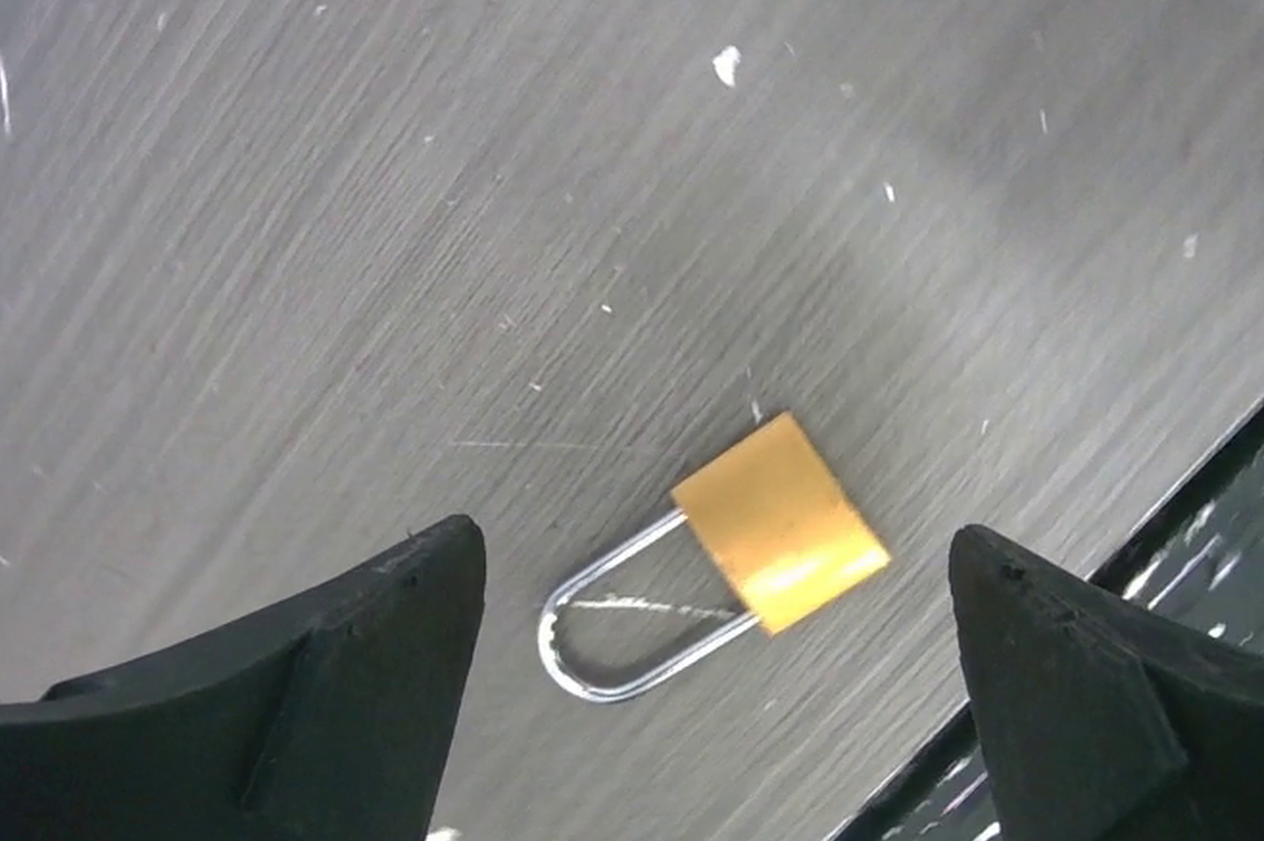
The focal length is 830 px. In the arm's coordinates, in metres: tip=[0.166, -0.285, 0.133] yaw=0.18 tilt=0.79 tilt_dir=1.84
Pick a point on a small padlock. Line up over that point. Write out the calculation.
Small padlock: pixel (784, 525)
Going straight down, the gripper lands at: (752, 464)
Gap right in the picture: about 0.010 m
Gap up in the picture: about -0.019 m
Picture right, in the arm's axes = (cos(yaw), sin(yaw)) = (cos(0.18), sin(0.18)) = (0.984, 0.179)
Picture up, in the arm's axes = (-sin(yaw), cos(yaw)) = (-0.179, 0.984)
Move = gap right * picture right + gap up * picture up = 0.010 * (0.984, 0.179) + (-0.019) * (-0.179, 0.984) = (0.013, -0.017) m
Goal = tip + move = (0.166, -0.285) + (0.013, -0.017) = (0.179, -0.302) m
Length of the move = sqrt(0.013^2 + (-0.017)^2) = 0.021 m
Already lined up (within 0.02 m)? 0.021 >= 0.02, so no
